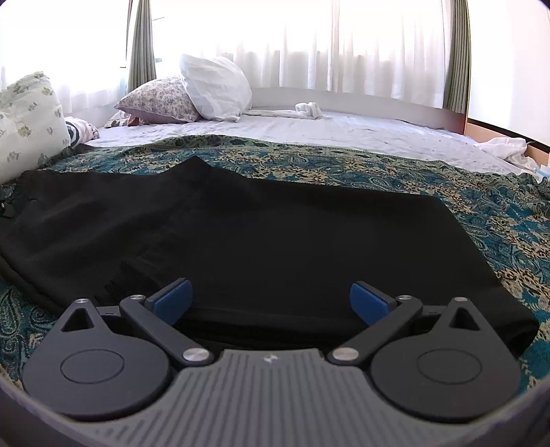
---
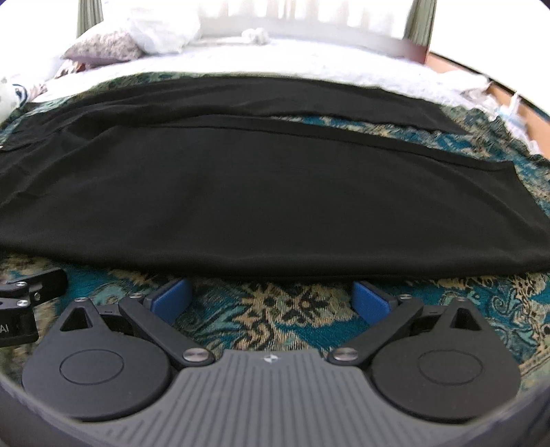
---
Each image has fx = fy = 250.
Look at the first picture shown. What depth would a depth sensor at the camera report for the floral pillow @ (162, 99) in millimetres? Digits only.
951

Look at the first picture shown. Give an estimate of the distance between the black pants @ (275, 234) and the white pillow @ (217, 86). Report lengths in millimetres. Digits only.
946

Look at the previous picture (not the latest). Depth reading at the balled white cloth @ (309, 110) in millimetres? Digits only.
1119

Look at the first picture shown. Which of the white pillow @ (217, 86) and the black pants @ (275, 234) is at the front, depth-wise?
black pants

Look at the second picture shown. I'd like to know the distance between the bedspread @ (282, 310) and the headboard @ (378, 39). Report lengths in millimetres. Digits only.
1729

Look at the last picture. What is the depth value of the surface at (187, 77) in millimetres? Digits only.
470

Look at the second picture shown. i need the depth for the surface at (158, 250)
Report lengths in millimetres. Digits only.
134

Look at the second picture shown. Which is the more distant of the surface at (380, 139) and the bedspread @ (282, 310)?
surface at (380, 139)

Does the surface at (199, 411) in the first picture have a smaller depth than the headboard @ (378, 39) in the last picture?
yes

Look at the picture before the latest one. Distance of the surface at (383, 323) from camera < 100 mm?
yes

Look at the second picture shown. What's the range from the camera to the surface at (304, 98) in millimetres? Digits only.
390

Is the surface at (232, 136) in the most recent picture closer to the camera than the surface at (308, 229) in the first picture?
no

